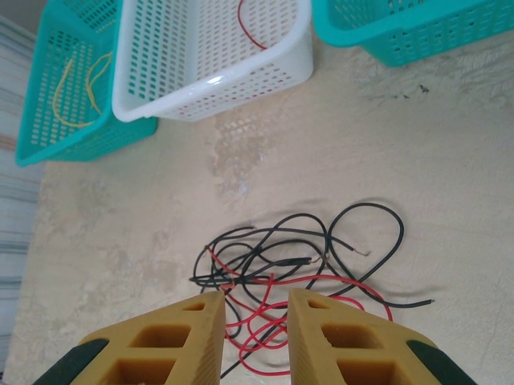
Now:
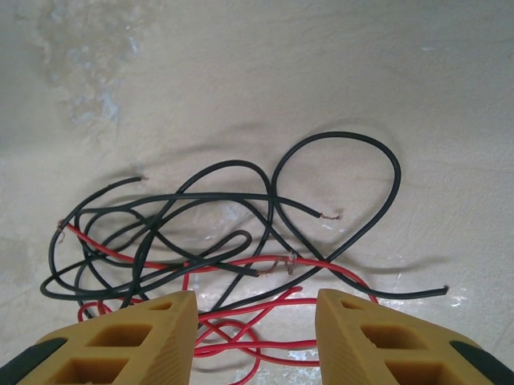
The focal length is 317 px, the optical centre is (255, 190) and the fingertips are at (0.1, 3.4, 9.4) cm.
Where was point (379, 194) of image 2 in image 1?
[393, 242]
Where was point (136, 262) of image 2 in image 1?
[242, 274]
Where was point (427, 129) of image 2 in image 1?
[421, 204]
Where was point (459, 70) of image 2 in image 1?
[437, 172]
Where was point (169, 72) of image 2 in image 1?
[278, 171]
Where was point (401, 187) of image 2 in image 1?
[405, 237]
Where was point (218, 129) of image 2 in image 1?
[300, 201]
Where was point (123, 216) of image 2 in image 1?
[239, 250]
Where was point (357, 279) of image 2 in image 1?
[376, 294]
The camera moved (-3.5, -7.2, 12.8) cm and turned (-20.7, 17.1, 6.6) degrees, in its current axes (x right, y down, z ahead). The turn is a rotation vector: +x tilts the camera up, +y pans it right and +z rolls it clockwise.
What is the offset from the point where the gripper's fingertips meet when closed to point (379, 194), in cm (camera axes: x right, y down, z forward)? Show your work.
Same point in image 1: (393, 242)
Lens distortion: small
With the camera's turn undone = (393, 242) rotated by (20.7, -17.1, -6.6) degrees = (289, 116)
Parallax in x = 289 - 379 = -90 px
Pixels from centre = 289 - 255 = 34 px
Depth = (focal length * move right - pixels from centre * move ahead) / parallax = (317 * (-3.5) - 34 * 12.8) / (-90) = (-1109.5 - 435.2) / (-90) = -1544.7 / (-90) = 17.2 cm
Right of the camera = (x - centre x) * depth / focal length = (379 - 255) * 17.2 / 317 = 6.7 cm
Down from the camera = (y - centre y) * depth / focal length = (194 - 190) * 17.2 / 317 = 0.2 cm
Offset = (right, down, depth) - fingertips = (6.7, 0.2, 17.2) - (0.1, 3.4, 9.4) = (6.6, -3.2, 7.8) cm
Is that point where the fingertips would close? no
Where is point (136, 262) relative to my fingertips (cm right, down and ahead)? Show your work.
Same point in image 1: (242, 274)
Lens distortion: small
With the camera's turn undone = (242, 274) rotated by (20.7, -17.1, -6.6) degrees = (148, 165)
Parallax in y = 165 - 262 = -97 px
Pixels from centre = 165 - 190 = -25 px
Depth = (focal length * move down - pixels from centre * move ahead) / parallax = (317 * (-7.2) - (-25) * 12.8) / (-97) = (-2282.4 - (-320)) / (-97) = -1962.4 / (-97) = 20.2 cm
Right of the camera = (x - centre x) * depth / focal length = (136 - 255) * 20.2 / 317 = -7.6 cm
Down from the camera = (y - centre y) * depth / focal length = (262 - 190) * 20.2 / 317 = 4.6 cm
Offset = (right, down, depth) - fingertips = (-7.6, 4.6, 20.2) - (0.1, 3.4, 9.4) = (-7.7, 1.2, 10.8) cm
Is that point where the fingertips would close? no
